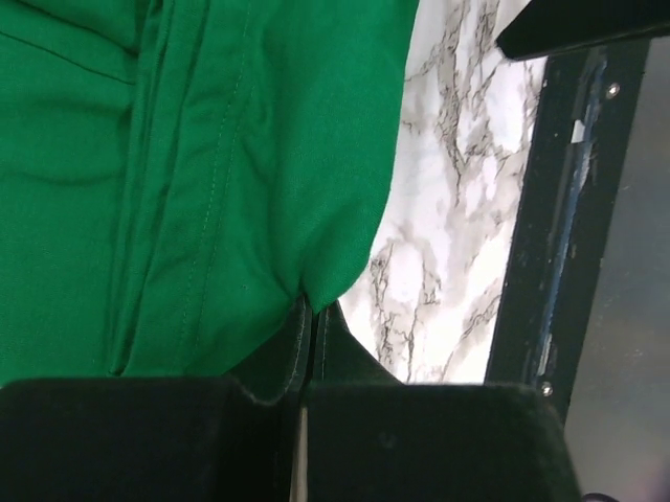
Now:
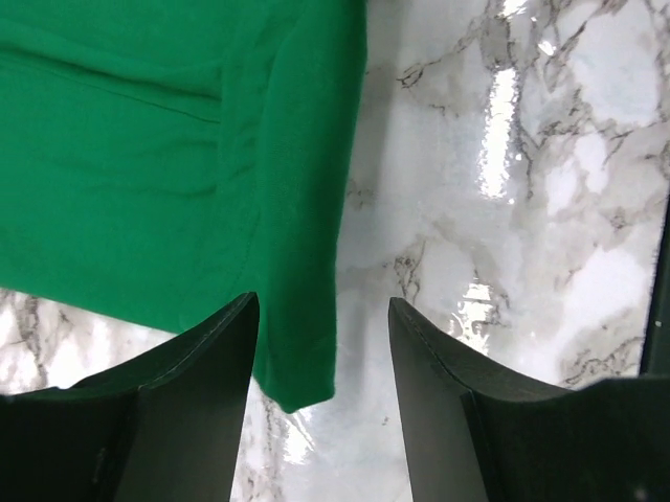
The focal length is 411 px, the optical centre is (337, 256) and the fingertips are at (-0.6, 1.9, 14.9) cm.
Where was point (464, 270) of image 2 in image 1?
[416, 264]
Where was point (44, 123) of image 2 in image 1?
out of view
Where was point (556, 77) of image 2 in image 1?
[477, 109]
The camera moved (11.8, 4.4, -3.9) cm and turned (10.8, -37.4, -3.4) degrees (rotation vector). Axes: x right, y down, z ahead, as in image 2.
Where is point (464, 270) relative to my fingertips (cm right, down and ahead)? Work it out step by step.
In image 1: (416, 264)
Lens distortion: small
Corrected for the turn = (416, 264) rotated by (-10.8, 37.4, 3.4) degrees = (804, 388)
Parallax in x = 804 − 464 = 340 px
Pixels from centre = 804 − 337 = 467 px
Depth = (focal length × move right − pixels from centre × move ahead) / parallax = (411 × 11.8 − 467 × (-3.9)) / 340 = (4849.8 − (-1821.3)) / 340 = 6671.1 / 340 = 19.6 cm
Right of the camera = (x − centre x) × depth / focal length = (464 − 337) × 19.6 / 411 = 6.1 cm
Down from the camera = (y − centre y) × depth / focal length = (270 − 256) × 19.6 / 411 = 0.7 cm
Offset = (right, down, depth) − fingertips = (6.1, 0.7, 19.6) − (-0.6, 1.9, 14.9) = (6.7, -1.2, 4.7) cm
Would the fingertips close on that exact spot? no
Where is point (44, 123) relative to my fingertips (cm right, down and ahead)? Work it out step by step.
In image 1: out of view, so can't triangulate
Estimated depth ≈ 20.7 cm
Right of the camera ≈ -15.0 cm
Down from the camera ≈ -6.8 cm
Offset = (right, down, depth) − fingertips = (-15.0, -6.8, 20.7) − (-0.6, 1.9, 14.9) = (-14.4, -8.7, 5.8) cm
Would the fingertips close on that exact spot? no
